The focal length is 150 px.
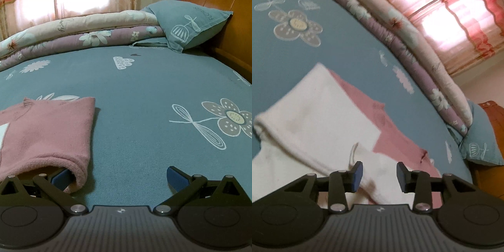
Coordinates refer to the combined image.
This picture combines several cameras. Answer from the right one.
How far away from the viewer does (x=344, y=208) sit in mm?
61

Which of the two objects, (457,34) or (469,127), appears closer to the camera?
(469,127)

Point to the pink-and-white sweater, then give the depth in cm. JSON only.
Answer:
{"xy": [319, 116], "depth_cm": 17.9}

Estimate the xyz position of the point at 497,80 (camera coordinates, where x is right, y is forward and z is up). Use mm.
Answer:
(1775, 1542, 701)

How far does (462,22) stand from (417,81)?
5.835ft

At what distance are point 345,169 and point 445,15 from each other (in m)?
2.33

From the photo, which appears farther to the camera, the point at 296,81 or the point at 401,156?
the point at 401,156

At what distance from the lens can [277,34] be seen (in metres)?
0.19

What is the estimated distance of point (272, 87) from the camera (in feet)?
0.50

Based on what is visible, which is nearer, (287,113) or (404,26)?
(287,113)

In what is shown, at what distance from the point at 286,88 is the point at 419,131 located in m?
0.40

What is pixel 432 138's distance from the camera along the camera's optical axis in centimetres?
53.7

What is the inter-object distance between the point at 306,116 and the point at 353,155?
82 millimetres

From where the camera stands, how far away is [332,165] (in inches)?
6.45

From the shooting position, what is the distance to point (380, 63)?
502 mm

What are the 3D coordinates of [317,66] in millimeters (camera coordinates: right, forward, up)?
(-102, 213, 100)

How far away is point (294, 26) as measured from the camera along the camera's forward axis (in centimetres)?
23.6

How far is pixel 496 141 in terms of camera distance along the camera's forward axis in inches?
34.02
